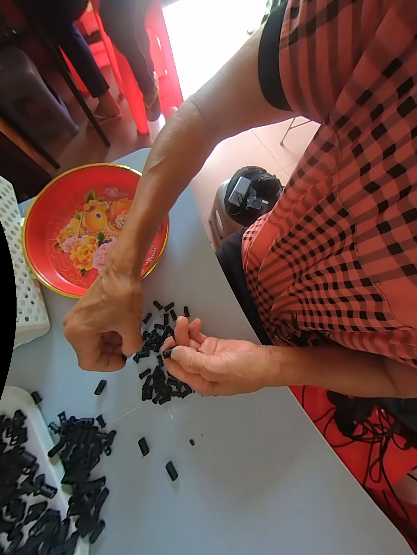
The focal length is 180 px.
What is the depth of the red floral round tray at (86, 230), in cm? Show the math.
Endpoints: (21, 230), (168, 230)
Real size ~ 23.8 cm
Size in pixels = 168 - 21 = 147 px
Distance from the camera = focal length * real size / size in pixels = 180 * 23.8 / 147 = 29.1 cm
